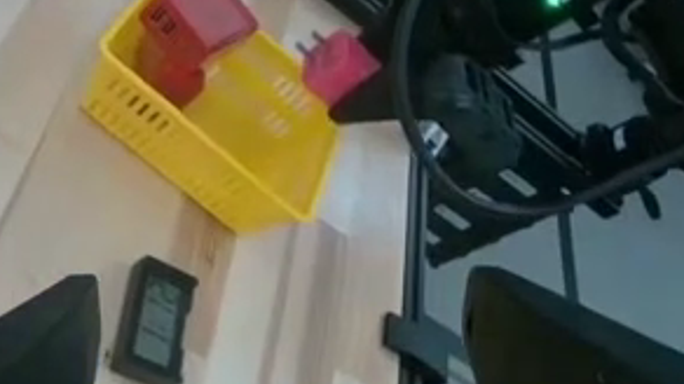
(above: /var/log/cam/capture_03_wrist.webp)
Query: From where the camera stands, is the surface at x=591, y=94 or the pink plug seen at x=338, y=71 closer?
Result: The pink plug seen at x=338, y=71 is nearer.
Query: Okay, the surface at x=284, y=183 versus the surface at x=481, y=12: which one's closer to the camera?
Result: It looks like the surface at x=481, y=12 is nearer.
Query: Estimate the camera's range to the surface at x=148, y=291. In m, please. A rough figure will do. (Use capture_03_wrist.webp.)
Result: About 0.39 metres from the camera.
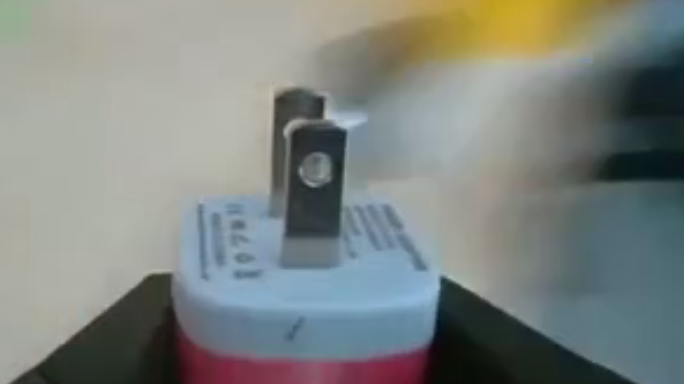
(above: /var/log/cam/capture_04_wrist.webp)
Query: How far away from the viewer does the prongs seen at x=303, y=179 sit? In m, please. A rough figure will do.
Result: I'd estimate 0.09 metres.
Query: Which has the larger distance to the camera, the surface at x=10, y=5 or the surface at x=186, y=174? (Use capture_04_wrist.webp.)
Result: The surface at x=186, y=174, it's more distant.
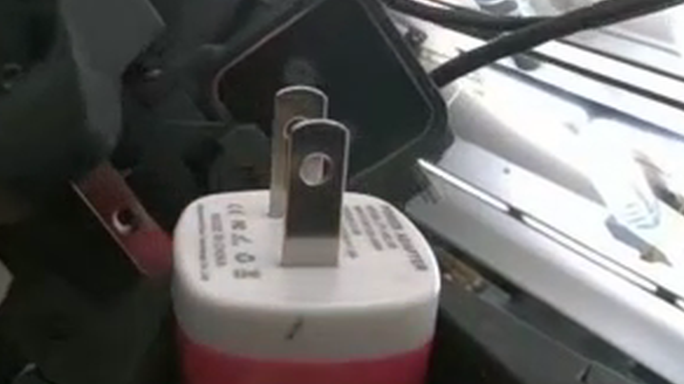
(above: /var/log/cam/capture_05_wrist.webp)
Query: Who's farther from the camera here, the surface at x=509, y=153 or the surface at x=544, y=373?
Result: The surface at x=509, y=153, by depth.
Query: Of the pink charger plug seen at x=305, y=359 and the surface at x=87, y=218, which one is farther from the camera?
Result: The surface at x=87, y=218 is further.
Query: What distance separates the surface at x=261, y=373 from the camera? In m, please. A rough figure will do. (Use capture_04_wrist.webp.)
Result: The depth is 0.08 metres.
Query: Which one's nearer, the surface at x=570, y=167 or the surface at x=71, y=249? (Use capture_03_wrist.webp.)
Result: The surface at x=71, y=249 is closer.
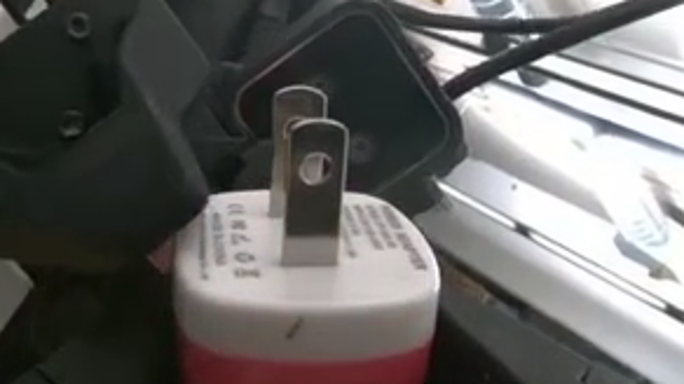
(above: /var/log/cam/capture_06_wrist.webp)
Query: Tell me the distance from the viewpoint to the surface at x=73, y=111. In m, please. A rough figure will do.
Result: Maybe 0.14 metres.
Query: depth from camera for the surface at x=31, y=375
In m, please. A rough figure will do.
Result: Close to 0.07 metres.
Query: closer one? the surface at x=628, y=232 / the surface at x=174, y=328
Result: The surface at x=174, y=328 is closer.
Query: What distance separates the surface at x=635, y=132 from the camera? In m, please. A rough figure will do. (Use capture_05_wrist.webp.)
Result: The depth is 4.44 metres.
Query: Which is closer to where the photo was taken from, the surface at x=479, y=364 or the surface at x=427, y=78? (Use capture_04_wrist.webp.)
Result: The surface at x=479, y=364 is nearer.
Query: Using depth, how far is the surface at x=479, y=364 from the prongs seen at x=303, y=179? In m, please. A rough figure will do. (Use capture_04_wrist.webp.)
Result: It comes to 0.03 metres.
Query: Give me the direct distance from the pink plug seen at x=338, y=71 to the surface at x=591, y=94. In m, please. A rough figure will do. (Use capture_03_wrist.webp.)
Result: Close to 3.15 metres.
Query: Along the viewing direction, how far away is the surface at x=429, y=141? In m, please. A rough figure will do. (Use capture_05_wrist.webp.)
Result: The depth is 0.20 metres.
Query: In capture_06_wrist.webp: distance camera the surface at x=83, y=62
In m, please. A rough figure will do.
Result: About 0.14 metres from the camera.
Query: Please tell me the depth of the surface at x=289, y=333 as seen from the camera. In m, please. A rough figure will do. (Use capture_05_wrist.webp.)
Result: Estimated at 0.08 metres.
